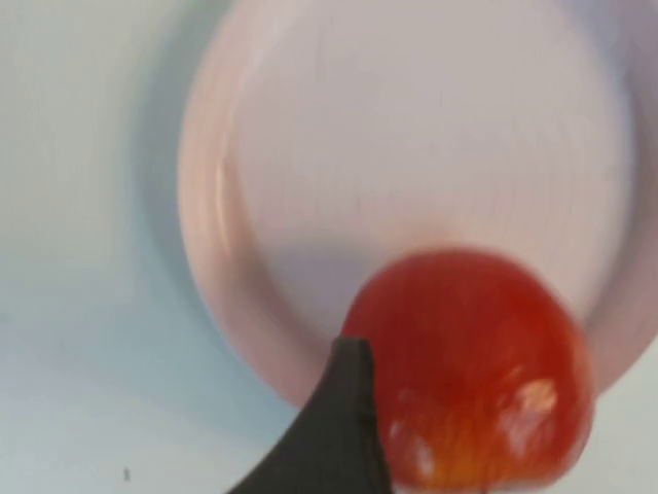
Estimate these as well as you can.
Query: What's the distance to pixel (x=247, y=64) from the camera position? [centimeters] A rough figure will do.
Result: That's 23 cm.
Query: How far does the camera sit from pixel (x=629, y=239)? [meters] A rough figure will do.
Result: About 0.24 m.
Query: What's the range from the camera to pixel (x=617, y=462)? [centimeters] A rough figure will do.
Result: Roughly 25 cm.
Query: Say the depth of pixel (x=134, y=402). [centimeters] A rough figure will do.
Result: Its depth is about 26 cm.
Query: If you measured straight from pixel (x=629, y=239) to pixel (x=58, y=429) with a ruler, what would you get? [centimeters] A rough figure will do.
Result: ~24 cm
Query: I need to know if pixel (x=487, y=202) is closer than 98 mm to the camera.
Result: No
